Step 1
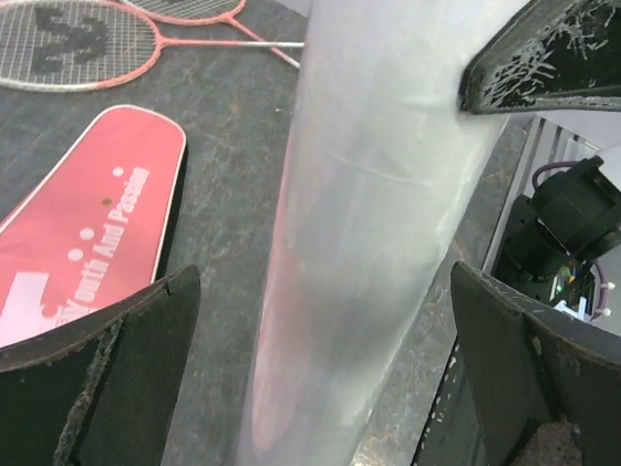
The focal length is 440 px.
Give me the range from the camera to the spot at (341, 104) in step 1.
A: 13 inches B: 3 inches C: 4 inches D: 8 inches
C

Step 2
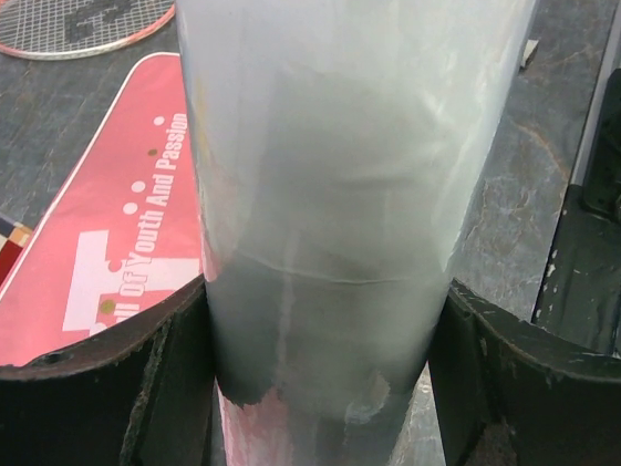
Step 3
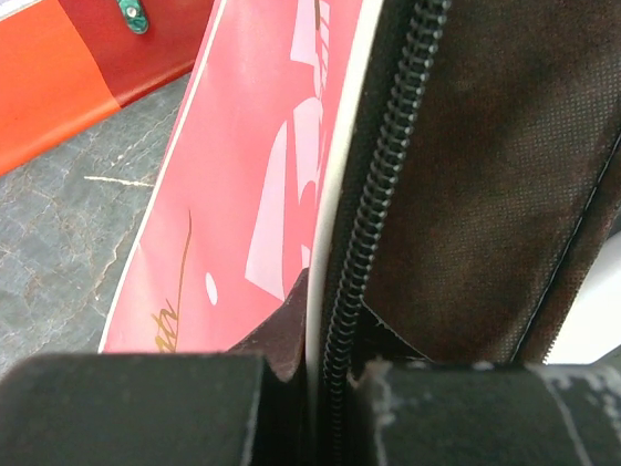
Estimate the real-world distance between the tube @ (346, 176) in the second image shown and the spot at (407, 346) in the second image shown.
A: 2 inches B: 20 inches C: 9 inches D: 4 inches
A

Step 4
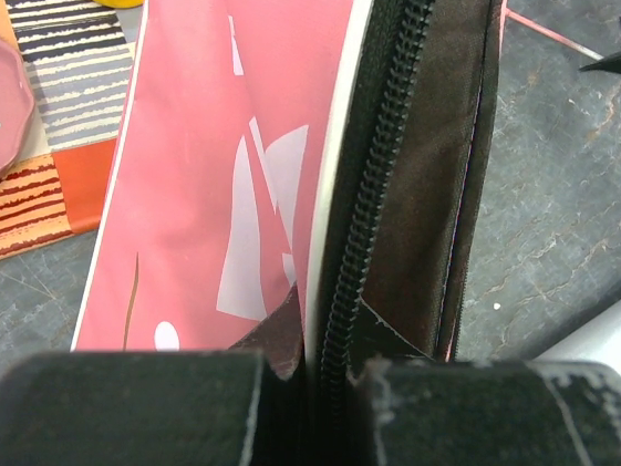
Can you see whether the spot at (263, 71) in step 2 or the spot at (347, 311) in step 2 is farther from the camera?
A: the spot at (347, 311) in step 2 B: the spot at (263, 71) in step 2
A

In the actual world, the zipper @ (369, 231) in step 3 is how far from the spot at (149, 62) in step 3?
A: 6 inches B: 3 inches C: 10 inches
C

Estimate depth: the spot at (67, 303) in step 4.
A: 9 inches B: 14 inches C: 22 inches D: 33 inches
B

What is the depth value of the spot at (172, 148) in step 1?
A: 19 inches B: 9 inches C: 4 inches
A

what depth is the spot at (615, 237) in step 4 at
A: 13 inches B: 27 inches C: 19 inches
C

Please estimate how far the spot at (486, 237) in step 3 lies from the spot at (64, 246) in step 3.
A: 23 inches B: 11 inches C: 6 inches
B

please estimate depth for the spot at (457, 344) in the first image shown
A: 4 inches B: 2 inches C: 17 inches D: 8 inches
C

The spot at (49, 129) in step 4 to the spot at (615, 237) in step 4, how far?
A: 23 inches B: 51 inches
A

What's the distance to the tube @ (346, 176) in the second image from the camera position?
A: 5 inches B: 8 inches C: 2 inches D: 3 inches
D

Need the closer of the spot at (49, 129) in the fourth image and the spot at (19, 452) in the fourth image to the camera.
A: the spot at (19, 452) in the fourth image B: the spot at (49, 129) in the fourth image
A

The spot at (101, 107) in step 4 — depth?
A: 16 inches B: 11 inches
A

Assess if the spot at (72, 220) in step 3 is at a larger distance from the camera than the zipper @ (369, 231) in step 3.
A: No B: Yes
B

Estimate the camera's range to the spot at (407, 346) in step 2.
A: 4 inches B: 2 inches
A

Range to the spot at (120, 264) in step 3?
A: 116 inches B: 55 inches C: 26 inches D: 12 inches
D

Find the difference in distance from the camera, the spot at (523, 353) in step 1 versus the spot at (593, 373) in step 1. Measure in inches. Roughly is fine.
1 inch

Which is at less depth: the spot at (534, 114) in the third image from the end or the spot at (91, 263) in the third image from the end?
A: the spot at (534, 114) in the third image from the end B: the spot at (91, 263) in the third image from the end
B

